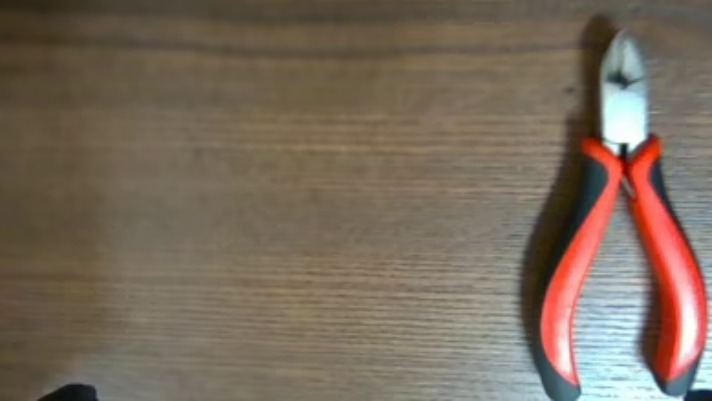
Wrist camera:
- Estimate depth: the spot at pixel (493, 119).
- Approximately 17.5 cm
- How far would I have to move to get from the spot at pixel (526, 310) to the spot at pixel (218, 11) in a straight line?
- Approximately 13.2 cm
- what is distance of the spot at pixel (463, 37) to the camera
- Approximately 17.0 cm
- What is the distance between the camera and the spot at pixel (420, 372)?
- Approximately 19.7 cm
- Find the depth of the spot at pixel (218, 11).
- Approximately 17.6 cm
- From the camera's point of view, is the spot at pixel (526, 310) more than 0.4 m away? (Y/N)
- N
